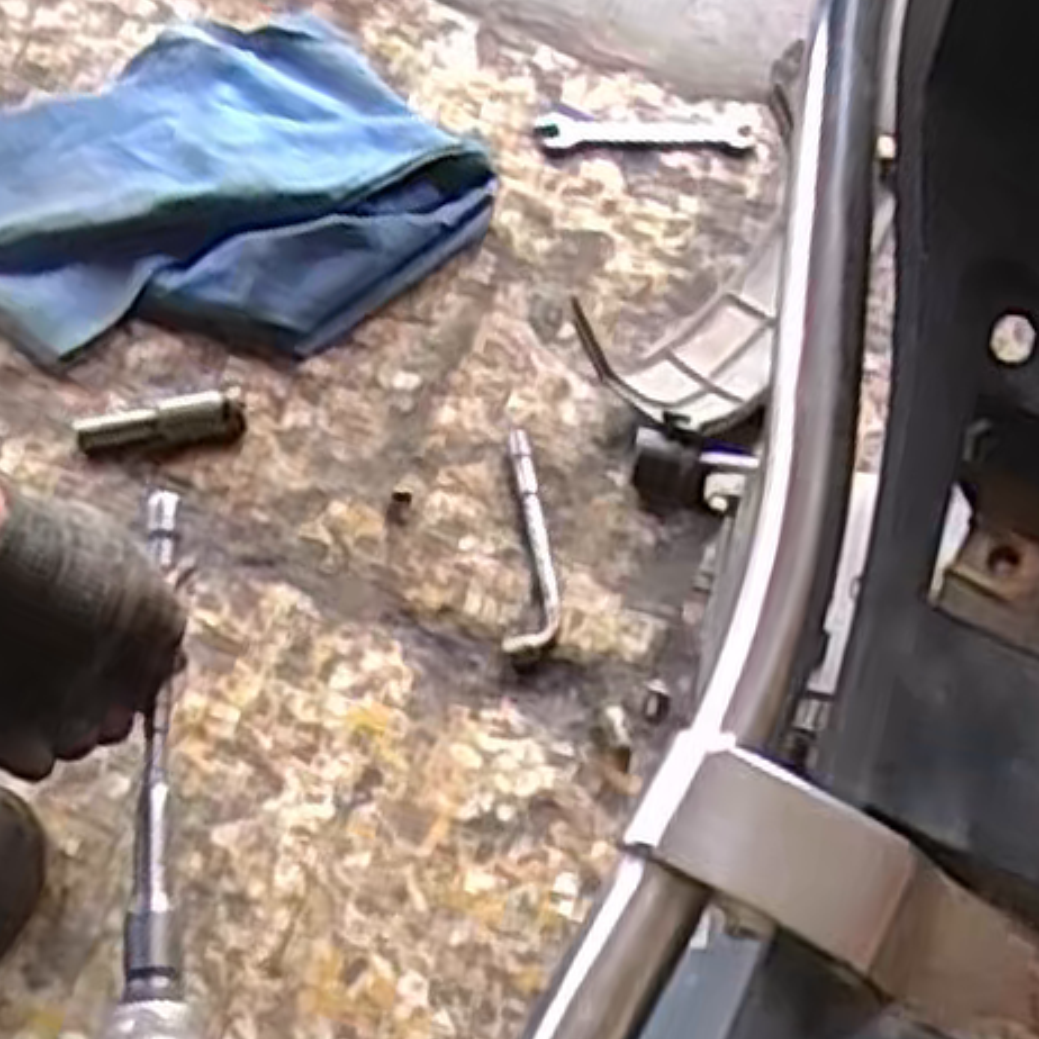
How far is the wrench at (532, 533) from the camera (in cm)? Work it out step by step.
Edges: (524, 430), (518, 670)
True size across the view ≈ 10.7 cm
Size in the image = √((524 - 518)² + (670 - 430)²) = 240 px
Focal length ≈ 1590 px
Depth = focal length · true size / size in the image = 1590 · 10.7 / 240 = 70.9 cm
